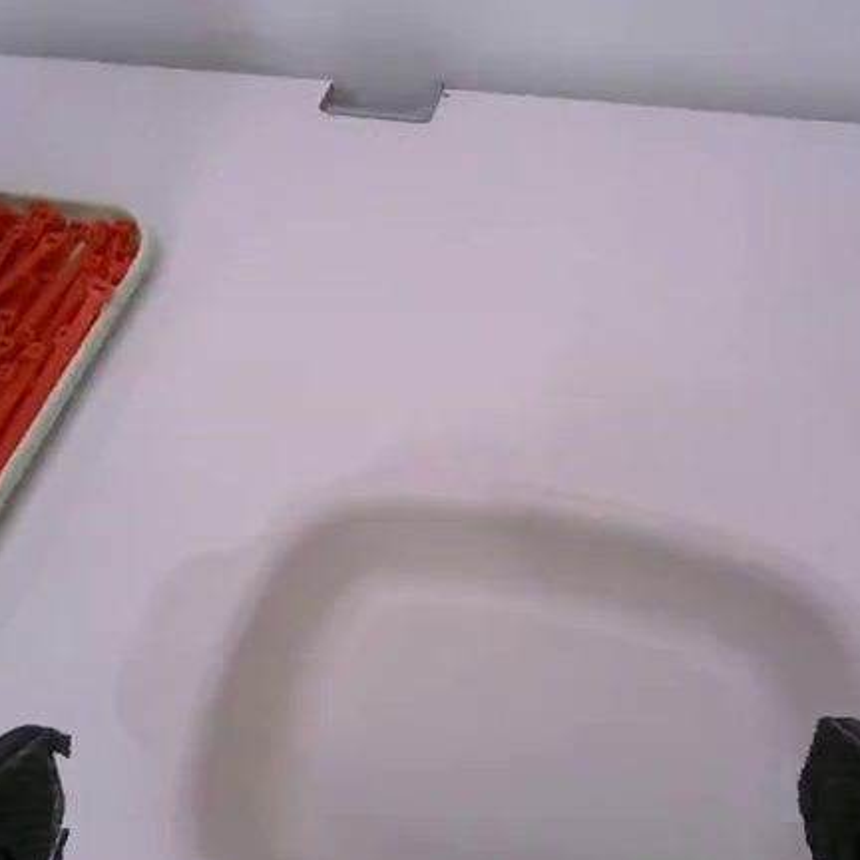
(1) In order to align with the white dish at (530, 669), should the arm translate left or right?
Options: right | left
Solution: right
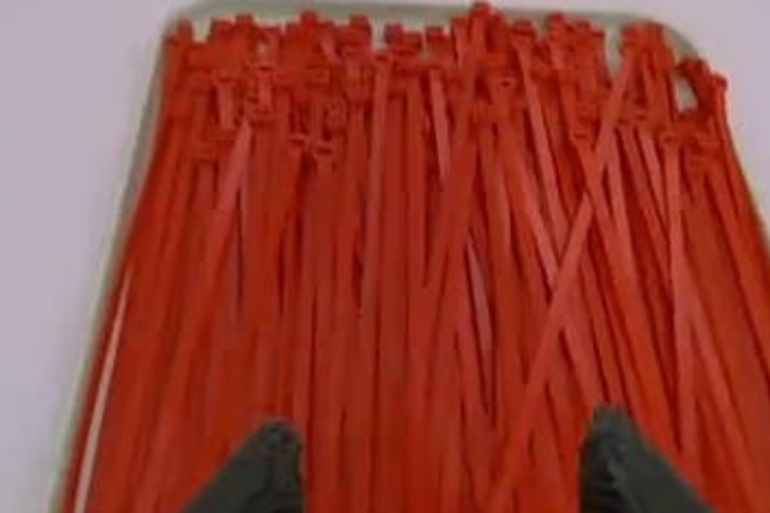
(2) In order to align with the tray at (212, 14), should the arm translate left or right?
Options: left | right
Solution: left
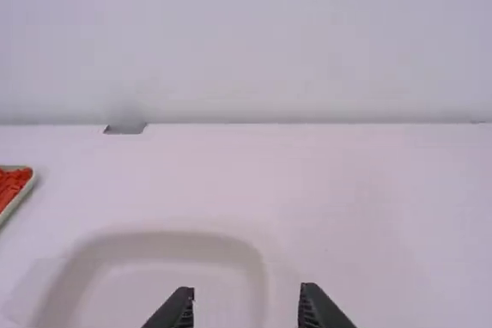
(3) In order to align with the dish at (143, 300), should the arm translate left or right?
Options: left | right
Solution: left
